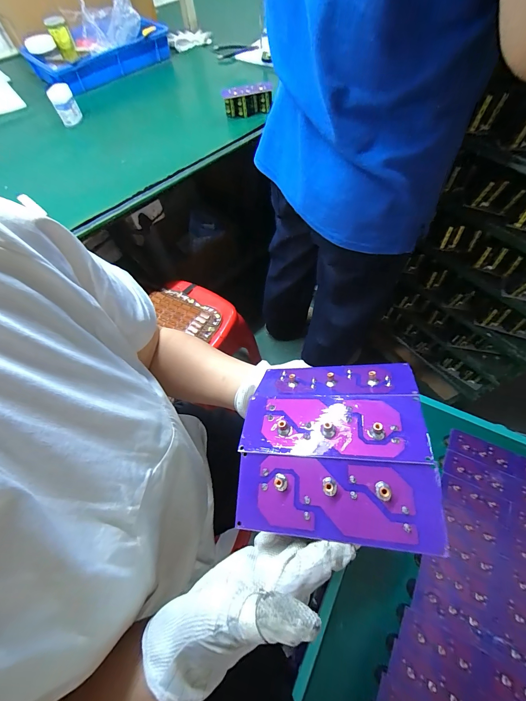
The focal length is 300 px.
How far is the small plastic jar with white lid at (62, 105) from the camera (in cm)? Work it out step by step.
Edges: (53, 84), (77, 125)
Actual size ≈ 13.7 cm
Size in the image = √((77 - 53)² + (125 - 84)²) = 48 px
Depth = focal length · actual size / size in the image = 300 · 13.7 / 48 = 85.6 cm
